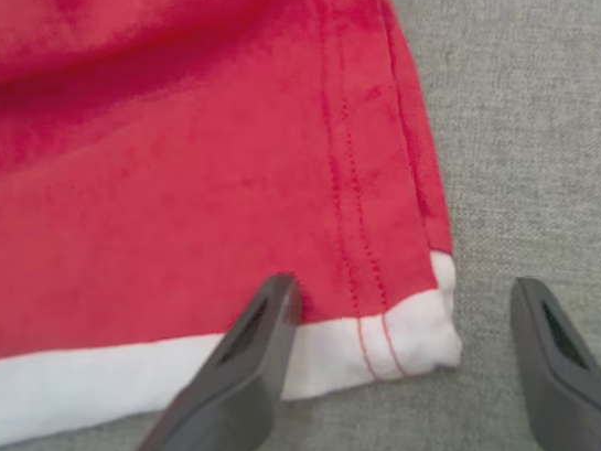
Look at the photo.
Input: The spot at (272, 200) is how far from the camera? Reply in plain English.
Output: The camera depth at the spot at (272, 200) is 4.7 inches.
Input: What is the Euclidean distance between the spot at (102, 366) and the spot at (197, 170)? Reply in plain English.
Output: The 3D distance between the spot at (102, 366) and the spot at (197, 170) comes to 1.7 inches.
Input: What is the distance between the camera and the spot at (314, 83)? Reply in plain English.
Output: The spot at (314, 83) is at a depth of 5.2 inches.
